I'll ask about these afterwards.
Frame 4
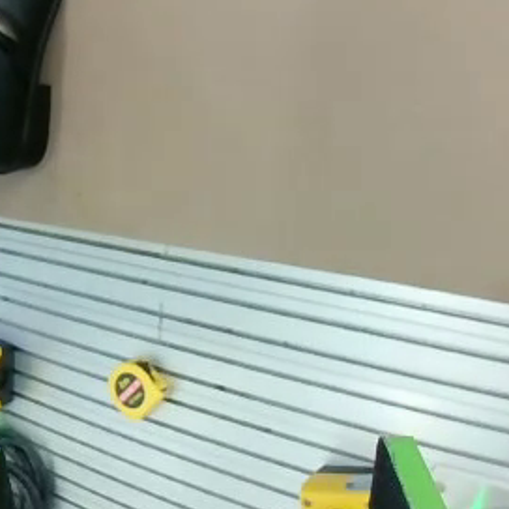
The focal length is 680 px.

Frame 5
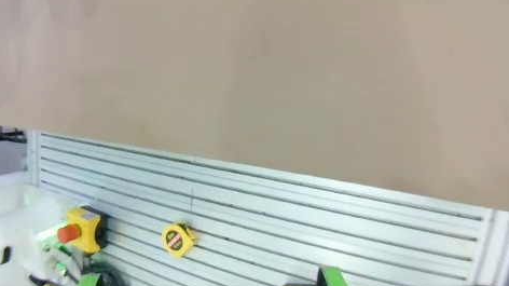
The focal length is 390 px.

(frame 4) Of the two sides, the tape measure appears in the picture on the left.
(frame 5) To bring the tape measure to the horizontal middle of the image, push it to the right.
